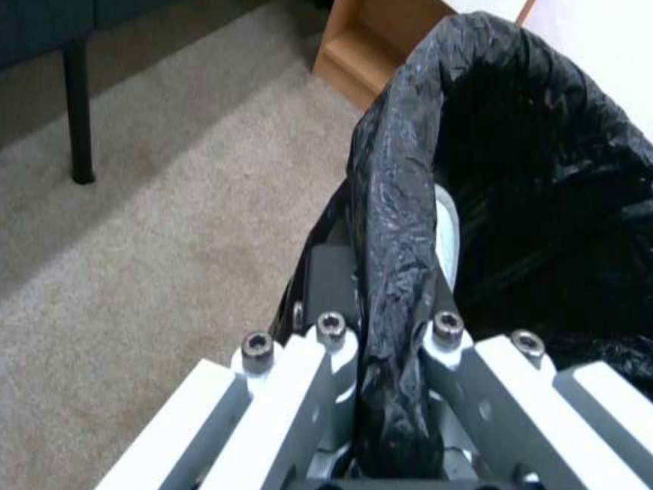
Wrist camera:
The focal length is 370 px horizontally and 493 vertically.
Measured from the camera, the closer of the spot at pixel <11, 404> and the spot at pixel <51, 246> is the spot at pixel <11, 404>.
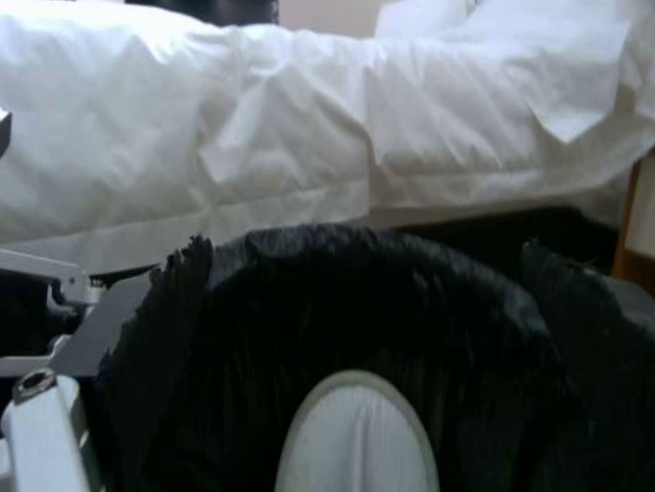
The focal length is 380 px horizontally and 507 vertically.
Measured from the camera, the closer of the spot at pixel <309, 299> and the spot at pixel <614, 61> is the spot at pixel <309, 299>.
